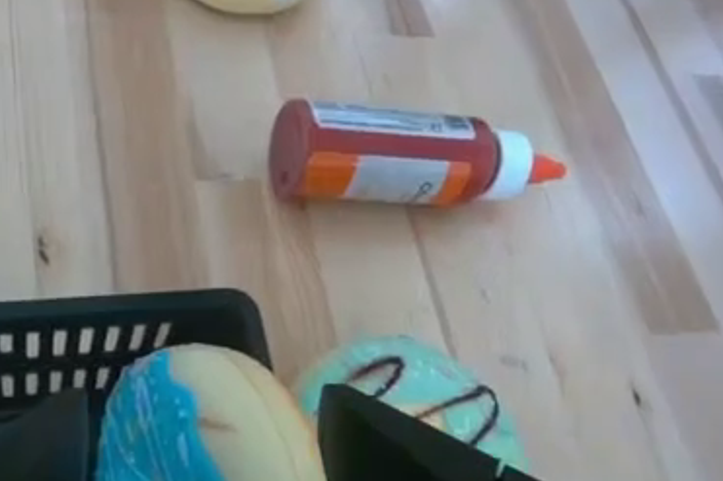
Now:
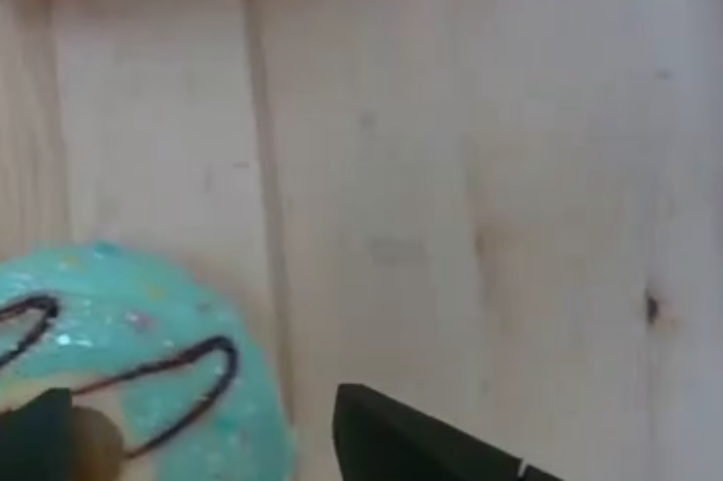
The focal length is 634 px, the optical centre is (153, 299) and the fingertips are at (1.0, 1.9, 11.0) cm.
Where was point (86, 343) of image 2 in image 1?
[423, 384]
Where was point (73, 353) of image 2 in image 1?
[417, 390]
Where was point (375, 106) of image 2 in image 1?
[490, 292]
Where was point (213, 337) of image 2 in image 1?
[483, 384]
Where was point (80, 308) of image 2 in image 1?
[415, 365]
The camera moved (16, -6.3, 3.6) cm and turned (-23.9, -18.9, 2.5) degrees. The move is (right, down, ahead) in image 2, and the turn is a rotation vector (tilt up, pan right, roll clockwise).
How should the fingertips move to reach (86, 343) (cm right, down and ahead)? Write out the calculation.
Same point in image 1: (423, 384)
Lens distortion: small
Without the rotation = (423, 384) rotated by (23.9, 18.9, -2.5) degrees = (743, 78)
Shift in x = 743 − 86 = 657 px
Pixels from centre = 743 − 153 = 590 px
Depth = (focal length × move right − pixels from centre × move ahead) ÷ shift = (634 × 16 − 590 × 3.6) ÷ 657 = (10144 − 2124) ÷ 657 = 8020 ÷ 657 = 12.2 cm
Right of the camera = (x − centre x) × depth ÷ focal length = (86 − 153) × 12.2 ÷ 634 = -1.3 cm
Down from the camera = (y − centre y) × depth ÷ focal length = (343 − 299) × 12.2 ÷ 634 = 0.8 cm
From the fingertips = (right, down, depth) − fingertips = (-1.3, 0.8, 12.2) − (1.0, 1.9, 11.0) = (-2.3, -1.1, 1.2) cm
Between the fingers? maybe
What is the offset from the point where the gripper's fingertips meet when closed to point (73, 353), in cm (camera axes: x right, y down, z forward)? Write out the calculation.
Same point in image 1: (417, 390)
Lens distortion: small
Without the rotation = (417, 390) rotated by (23.9, 18.9, -2.5) degrees = (732, 86)
Shift in x = 732 − 73 = 659 px
Pixels from centre = 732 − 153 = 579 px
Depth = (focal length × move right − pixels from centre × move ahead) ÷ shift = (634 × 16 − 579 × 3.6) ÷ 659 = (10144 − 2084.4) ÷ 659 = 8059.6 ÷ 659 = 12.2 cm
Right of the camera = (x − centre x) × depth ÷ focal length = (73 − 153) × 12.2 ÷ 634 = -1.5 cm
Down from the camera = (y − centre y) × depth ÷ focal length = (353 − 299) × 12.2 ÷ 634 = 1.0 cm
From the fingertips = (right, down, depth) − fingertips = (-1.5, 1.0, 12.2) − (1.0, 1.9, 11.0) = (-2.5, -0.9, 1.2) cm
Between the fingers? maybe
